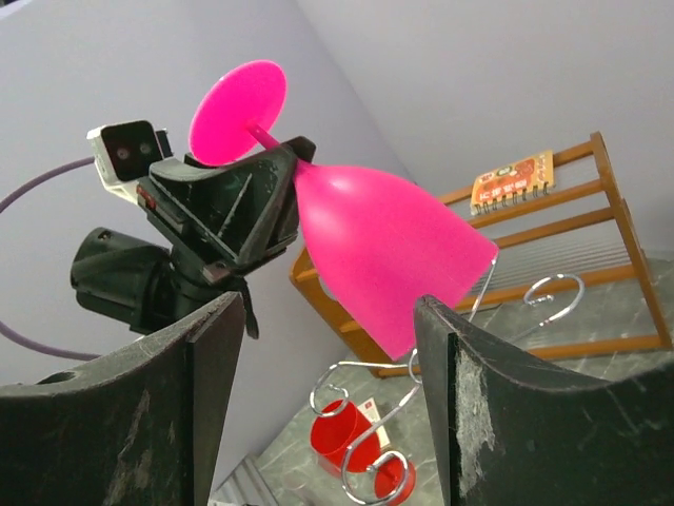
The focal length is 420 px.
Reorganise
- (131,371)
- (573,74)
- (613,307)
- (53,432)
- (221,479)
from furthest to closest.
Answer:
(221,479), (613,307), (573,74), (131,371), (53,432)

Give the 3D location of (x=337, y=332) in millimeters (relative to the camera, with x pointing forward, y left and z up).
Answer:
(768, 14, -153)

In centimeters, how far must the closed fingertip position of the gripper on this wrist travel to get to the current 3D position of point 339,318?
62.8

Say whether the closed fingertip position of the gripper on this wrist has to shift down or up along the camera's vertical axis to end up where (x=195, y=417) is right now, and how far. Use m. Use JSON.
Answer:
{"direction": "down", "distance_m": 0.024}

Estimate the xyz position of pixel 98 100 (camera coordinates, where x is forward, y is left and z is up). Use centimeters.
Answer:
(70.2, 42.2, 25.6)

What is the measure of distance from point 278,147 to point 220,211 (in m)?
0.066

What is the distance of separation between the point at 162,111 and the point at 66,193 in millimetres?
217

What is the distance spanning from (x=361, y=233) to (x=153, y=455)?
0.138 meters

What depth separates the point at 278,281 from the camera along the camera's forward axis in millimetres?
879

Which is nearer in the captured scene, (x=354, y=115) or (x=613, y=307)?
(x=613, y=307)

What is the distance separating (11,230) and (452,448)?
0.802 metres

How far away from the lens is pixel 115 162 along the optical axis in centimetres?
29.6

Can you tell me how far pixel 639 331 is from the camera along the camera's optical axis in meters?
0.601

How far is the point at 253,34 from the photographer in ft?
2.687

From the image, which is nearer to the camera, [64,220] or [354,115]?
[64,220]

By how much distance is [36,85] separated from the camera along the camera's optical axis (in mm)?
660

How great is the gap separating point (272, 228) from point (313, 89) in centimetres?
71.1

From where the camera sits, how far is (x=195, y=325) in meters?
0.109

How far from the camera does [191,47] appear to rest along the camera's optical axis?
766mm

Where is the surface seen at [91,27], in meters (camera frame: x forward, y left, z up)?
(0.689, 0.427, 0.373)

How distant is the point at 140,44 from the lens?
2.382 ft

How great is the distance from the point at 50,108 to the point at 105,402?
795mm

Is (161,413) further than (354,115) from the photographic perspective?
No

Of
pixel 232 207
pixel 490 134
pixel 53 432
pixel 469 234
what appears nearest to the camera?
pixel 53 432

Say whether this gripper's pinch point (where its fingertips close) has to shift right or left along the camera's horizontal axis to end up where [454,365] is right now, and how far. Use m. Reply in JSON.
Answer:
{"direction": "right", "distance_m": 0.028}

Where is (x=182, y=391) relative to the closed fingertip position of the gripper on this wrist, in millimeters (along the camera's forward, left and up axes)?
(-56, 34, -15)

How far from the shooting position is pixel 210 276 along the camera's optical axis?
0.265 m
